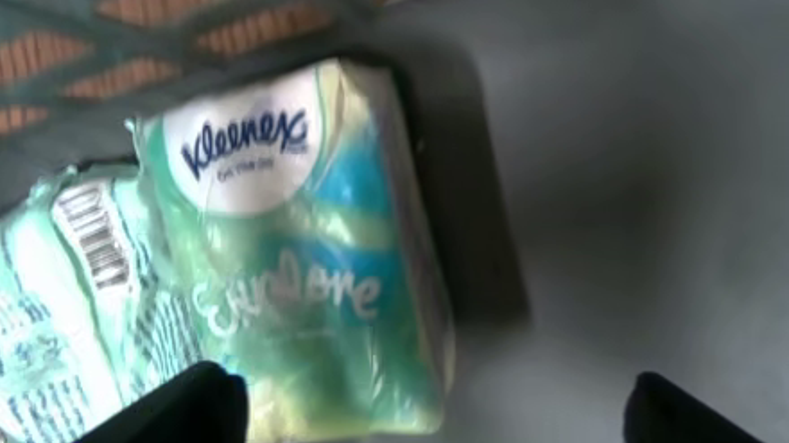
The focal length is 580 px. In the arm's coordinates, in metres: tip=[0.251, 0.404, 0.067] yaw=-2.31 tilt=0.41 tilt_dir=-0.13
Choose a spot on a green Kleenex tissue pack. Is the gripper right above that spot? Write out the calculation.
Green Kleenex tissue pack: at (311, 262)
Where the gripper would land: (453, 344)
Offset right in the picture ~ -0.026 m
Offset up in the picture ~ 0.018 m
Picture right, in the arm's axes = (cos(yaw), sin(yaw)) = (cos(-2.31), sin(-2.31)) = (-0.674, -0.739)
Picture up, in the arm's axes = (-sin(yaw), cos(yaw)) = (0.739, -0.674)
Move = offset right * picture right + offset up * picture up = -0.026 * (-0.674, -0.739) + 0.018 * (0.739, -0.674) = (0.031, 0.007) m
New position = tip + move = (0.251, 0.404) + (0.031, 0.007) = (0.282, 0.411) m
Distance to move = sqrt(0.031**2 + 0.007**2) = 0.032 m
Lined up (within 0.02 m)? 0.032 >= 0.02, so no
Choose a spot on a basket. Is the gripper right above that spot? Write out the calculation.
Basket: at (714, 137)
Where the gripper would land: (453, 344)
Offset right in the picture ~ 0.049 m
Offset up in the picture ~ 0.042 m
Picture right, in the arm's axes = (cos(yaw), sin(yaw)) = (cos(-2.31), sin(-2.31)) = (-0.674, -0.739)
Picture up, in the arm's axes = (-sin(yaw), cos(yaw)) = (0.739, -0.674)
Move = offset right * picture right + offset up * picture up = 0.049 * (-0.674, -0.739) + 0.042 * (0.739, -0.674) = (-0.002, -0.065) m
New position = tip + move = (0.251, 0.404) + (-0.002, -0.065) = (0.249, 0.339) m
Distance to move = sqrt((-0.002)**2 + (-0.065)**2) = 0.065 m
Lined up (within 0.02 m)? 0.065 >= 0.02, so no
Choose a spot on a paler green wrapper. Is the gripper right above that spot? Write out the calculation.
Paler green wrapper: at (33, 325)
Where the gripper would land: (453, 344)
Offset right in the picture ~ -0.105 m
Offset up in the picture ~ -0.005 m, after correcting for the viewing angle (in raw pixels, the point is above the landing spot)
Picture right, in the arm's axes = (cos(yaw), sin(yaw)) = (cos(-2.31), sin(-2.31)) = (-0.674, -0.739)
Picture up, in the arm's axes = (-sin(yaw), cos(yaw)) = (0.739, -0.674)
Move = offset right * picture right + offset up * picture up = -0.105 * (-0.674, -0.739) + (-0.005) * (0.739, -0.674) = (0.067, 0.081) m
New position = tip + move = (0.251, 0.404) + (0.067, 0.081) = (0.318, 0.485) m
Distance to move = sqrt(0.067**2 + 0.081**2) = 0.105 m
Lined up (within 0.02 m)? 0.105 >= 0.02, so no
